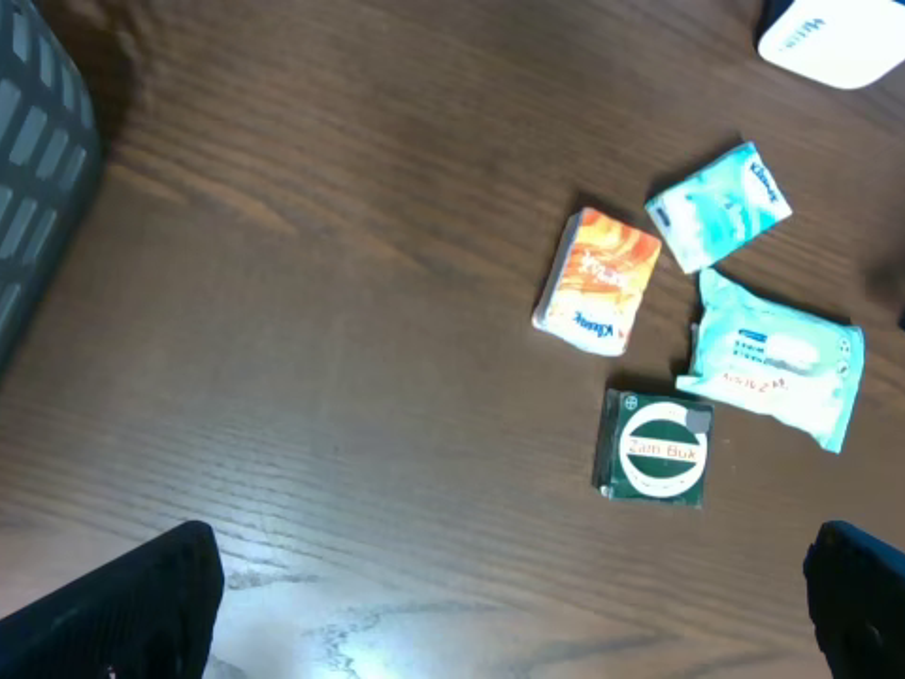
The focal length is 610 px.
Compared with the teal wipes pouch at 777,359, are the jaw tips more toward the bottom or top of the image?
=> Bottom
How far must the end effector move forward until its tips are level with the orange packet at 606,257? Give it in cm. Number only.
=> 26.6
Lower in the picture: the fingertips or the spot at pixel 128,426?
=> The fingertips
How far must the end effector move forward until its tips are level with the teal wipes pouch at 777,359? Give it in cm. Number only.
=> 25.7
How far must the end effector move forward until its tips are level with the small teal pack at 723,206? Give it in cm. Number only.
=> 29.6
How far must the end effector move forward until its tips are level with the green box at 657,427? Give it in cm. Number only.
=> 23.0
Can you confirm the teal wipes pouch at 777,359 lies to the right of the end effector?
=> Yes
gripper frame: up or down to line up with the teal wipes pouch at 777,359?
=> down
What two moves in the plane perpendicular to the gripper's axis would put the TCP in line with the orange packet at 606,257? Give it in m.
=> 0.056 to the right and 0.039 down
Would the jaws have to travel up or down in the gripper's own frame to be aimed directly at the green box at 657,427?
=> down
